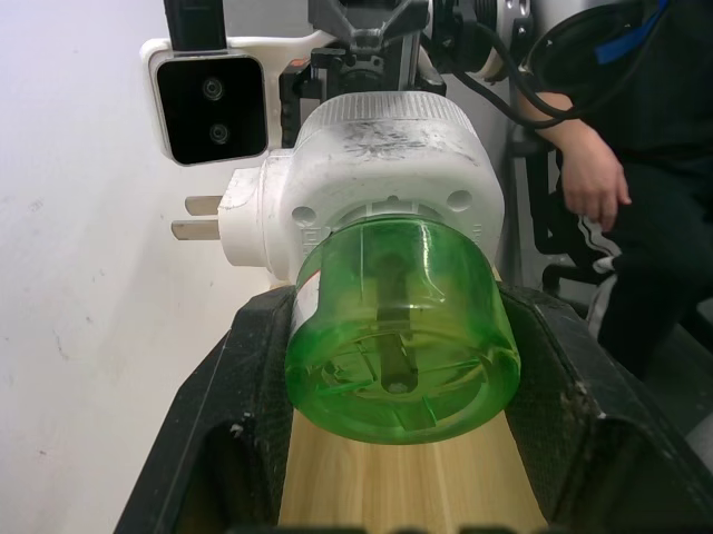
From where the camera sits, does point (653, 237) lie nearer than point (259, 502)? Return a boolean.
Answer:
false
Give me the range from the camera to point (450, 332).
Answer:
Its depth is about 70 mm.
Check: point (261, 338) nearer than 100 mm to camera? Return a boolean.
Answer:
true
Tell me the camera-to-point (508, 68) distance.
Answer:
Roughly 245 mm.
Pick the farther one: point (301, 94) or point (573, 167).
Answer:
That would be point (573, 167).
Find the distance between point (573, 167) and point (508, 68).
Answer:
Around 655 mm.
